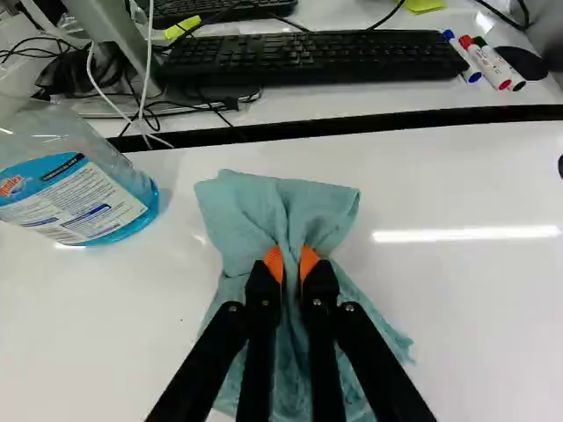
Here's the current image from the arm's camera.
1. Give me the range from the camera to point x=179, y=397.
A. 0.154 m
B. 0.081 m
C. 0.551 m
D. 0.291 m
B.
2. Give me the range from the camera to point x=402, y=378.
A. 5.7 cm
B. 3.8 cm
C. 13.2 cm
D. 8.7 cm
D.
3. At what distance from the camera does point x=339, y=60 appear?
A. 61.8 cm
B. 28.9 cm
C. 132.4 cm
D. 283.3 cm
B.
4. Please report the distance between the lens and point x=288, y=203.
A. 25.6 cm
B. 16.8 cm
B.
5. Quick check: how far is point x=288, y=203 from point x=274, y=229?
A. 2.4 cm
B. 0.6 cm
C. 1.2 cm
A.
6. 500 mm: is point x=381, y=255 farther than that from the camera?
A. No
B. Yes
A.
